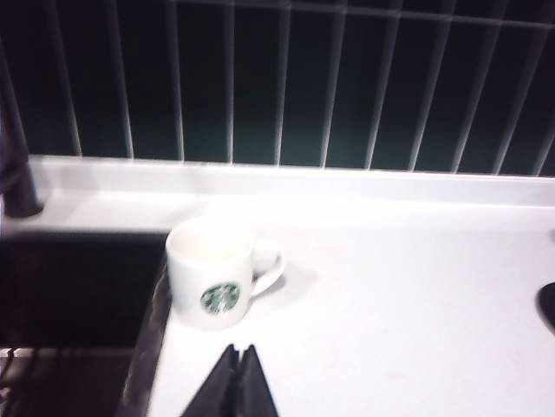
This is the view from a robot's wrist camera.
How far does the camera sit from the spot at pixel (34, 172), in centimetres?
61.2
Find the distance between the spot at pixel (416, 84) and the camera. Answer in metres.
0.597
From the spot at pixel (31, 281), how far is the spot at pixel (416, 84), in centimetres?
57.6
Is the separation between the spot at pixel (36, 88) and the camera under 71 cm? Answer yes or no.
yes
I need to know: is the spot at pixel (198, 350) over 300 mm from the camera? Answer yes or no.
yes
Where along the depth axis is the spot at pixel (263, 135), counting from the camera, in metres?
0.621
